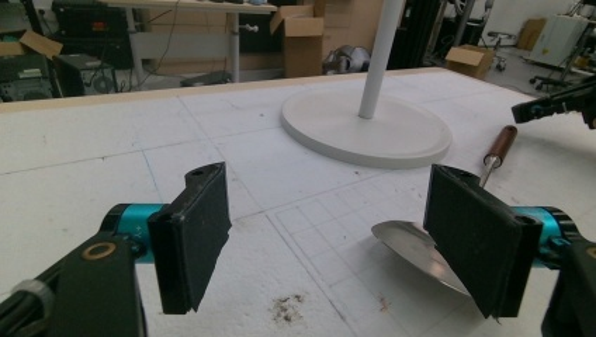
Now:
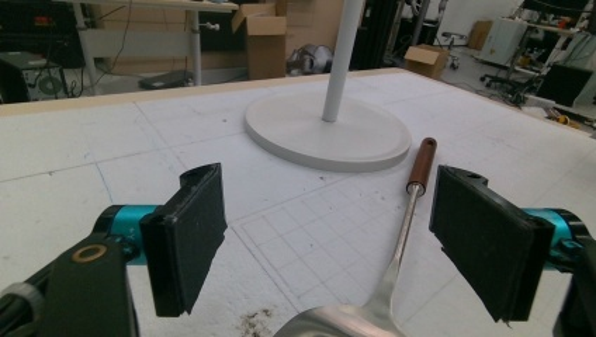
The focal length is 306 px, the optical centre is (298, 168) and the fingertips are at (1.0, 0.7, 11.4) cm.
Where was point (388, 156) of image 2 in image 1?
[426, 154]
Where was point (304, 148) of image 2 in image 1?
[339, 143]
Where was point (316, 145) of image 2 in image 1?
[352, 140]
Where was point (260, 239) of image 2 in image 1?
[294, 228]
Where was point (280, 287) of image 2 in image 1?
[312, 275]
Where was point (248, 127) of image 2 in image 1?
[284, 121]
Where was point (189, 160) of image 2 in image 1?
[227, 151]
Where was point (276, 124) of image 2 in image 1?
[312, 119]
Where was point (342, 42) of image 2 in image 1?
[380, 42]
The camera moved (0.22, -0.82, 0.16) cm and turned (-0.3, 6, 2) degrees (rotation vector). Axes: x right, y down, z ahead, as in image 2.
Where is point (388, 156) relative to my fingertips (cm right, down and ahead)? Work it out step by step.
In image 1: (426, 154)
Lens distortion: small
Without the rotation = (426, 154) rotated by (0.3, -6, -2) degrees = (389, 149)
Parallax in y = 149 - 156 = -7 px, too small to triangulate
Depth by eye: about 32.8 cm
Right of the camera = (x - centre x) * depth / focal length = (388 - 298) * 32.8 / 306 = 9.6 cm
Down from the camera = (y - centre y) * depth / focal length = (156 - 168) * 32.8 / 306 = -1.3 cm
Offset = (right, down, depth) - fingertips = (9.6, -1.3, 32.8) - (1.0, 0.7, 11.4) = (8.6, -2.0, 21.4) cm
Between the fingers? no
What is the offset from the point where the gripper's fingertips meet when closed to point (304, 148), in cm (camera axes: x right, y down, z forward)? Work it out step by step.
In image 1: (339, 143)
Lens distortion: small
Without the rotation = (339, 143) rotated by (0.3, -6, -2) degrees = (306, 141)
Parallax in y = 141 - 148 = -7 px, too small to triangulate
Depth by eye: about 32.1 cm
Right of the camera = (x - centre x) * depth / focal length = (304 - 298) * 32.1 / 306 = 0.6 cm
Down from the camera = (y - centre y) * depth / focal length = (148 - 168) * 32.1 / 306 = -2.1 cm
Offset = (right, down, depth) - fingertips = (0.6, -2.1, 32.1) - (1.0, 0.7, 11.4) = (-0.4, -2.8, 20.7) cm
Between the fingers? no
